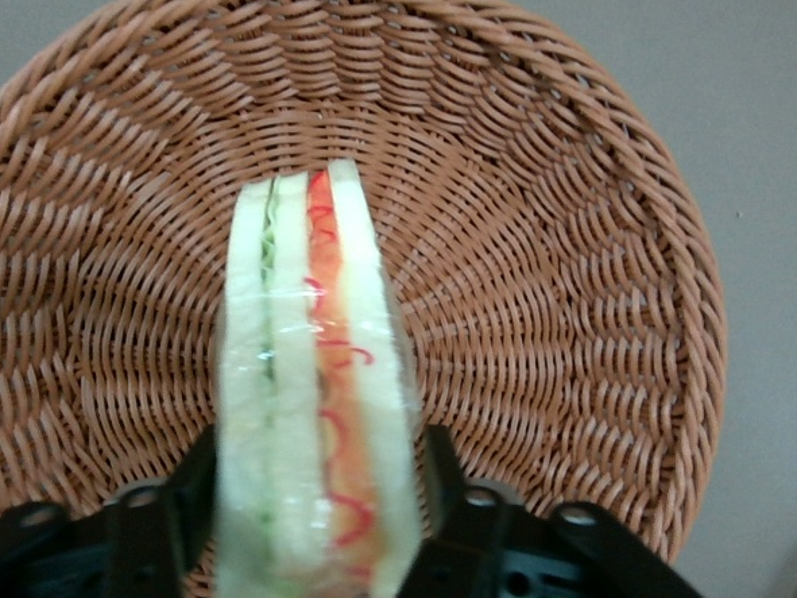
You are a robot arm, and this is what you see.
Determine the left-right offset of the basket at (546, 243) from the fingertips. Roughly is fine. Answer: Roughly 0.09 meters to the right.
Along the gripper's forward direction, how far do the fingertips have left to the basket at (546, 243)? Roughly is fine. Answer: About 0.07 meters.
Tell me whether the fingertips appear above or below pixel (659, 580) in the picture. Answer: The fingertips appear above pixel (659, 580) in the picture.
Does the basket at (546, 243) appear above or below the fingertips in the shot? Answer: The basket at (546, 243) appears above the fingertips in the shot.
